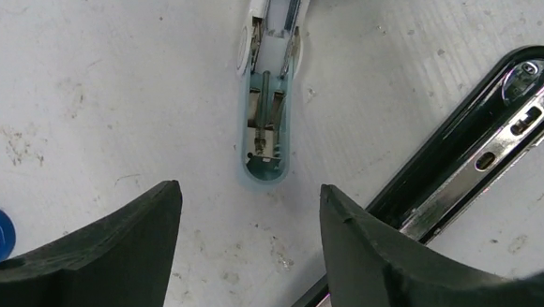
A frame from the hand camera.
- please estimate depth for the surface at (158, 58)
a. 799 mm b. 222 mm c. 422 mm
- b
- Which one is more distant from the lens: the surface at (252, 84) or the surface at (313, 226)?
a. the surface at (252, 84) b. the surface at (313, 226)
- b
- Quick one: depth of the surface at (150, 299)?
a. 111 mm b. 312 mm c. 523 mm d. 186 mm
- a
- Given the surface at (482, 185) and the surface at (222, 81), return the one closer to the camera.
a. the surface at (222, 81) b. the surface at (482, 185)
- b
